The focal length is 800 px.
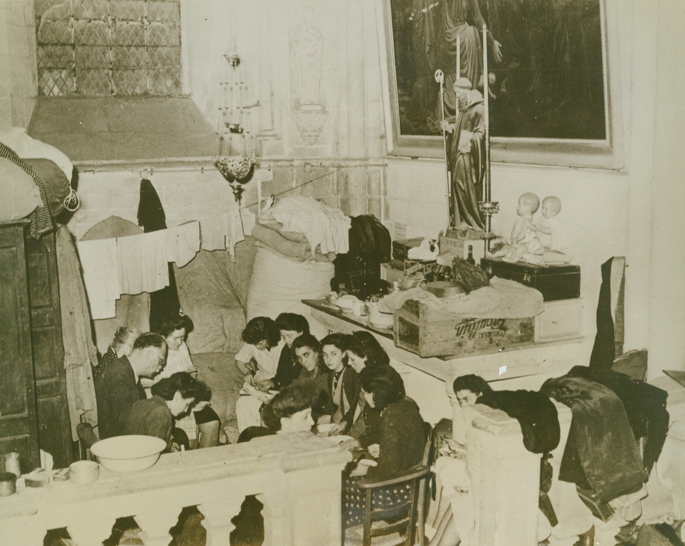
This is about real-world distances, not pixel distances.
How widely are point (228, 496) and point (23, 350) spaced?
6.82 ft

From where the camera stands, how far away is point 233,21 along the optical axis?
7059 millimetres

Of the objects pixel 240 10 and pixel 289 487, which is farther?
pixel 240 10

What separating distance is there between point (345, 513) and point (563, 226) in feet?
7.34

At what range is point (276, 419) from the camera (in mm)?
5379

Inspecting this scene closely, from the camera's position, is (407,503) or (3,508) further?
(407,503)

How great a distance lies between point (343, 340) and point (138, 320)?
2.01 m

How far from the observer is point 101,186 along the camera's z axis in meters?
6.82

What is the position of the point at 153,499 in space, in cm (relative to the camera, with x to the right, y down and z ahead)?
(-86, 103, 362)

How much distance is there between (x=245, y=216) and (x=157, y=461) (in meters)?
3.82

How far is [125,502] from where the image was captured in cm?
357

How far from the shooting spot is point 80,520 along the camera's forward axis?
354 cm

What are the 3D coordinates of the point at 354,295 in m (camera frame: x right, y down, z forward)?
(0.10, 0.19, 6.56)

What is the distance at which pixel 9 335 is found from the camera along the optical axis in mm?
4984

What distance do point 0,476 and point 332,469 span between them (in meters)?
1.58

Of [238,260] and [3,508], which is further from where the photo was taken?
[238,260]

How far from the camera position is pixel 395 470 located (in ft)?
15.0

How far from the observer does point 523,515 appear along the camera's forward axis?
4.15 meters

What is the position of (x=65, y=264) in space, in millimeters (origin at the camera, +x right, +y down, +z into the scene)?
(-1908, -56, 5488)

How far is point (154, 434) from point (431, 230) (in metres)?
2.88

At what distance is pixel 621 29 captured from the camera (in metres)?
4.40

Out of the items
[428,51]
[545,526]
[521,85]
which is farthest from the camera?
[428,51]

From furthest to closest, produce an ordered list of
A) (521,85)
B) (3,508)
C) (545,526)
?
(521,85)
(545,526)
(3,508)
